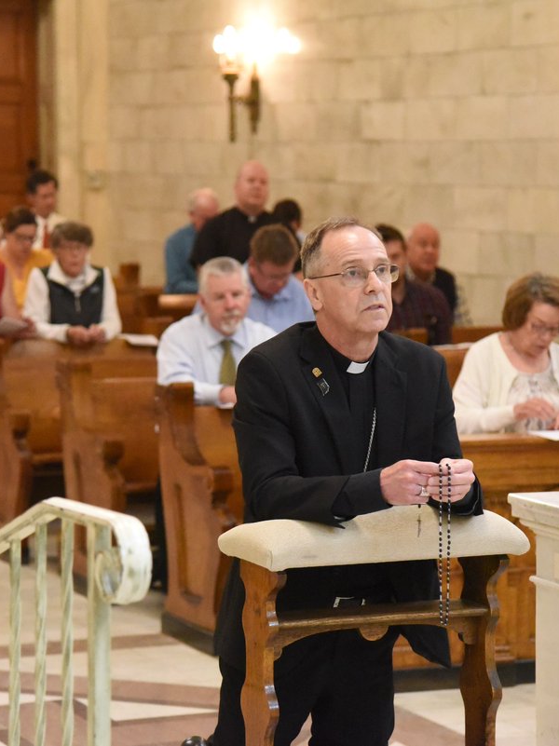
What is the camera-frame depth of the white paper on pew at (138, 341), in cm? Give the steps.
Edges: (120, 339), (158, 341)
Actual span across the view ≈ 19.1 cm
Span in pixels = √((158 - 120)² + (341 - 339)²) = 38 px
Focal length ≈ 1590 px
Distance = focal length · actual span / span in pixels = 1590 · 19.1 / 38 = 799.2 cm
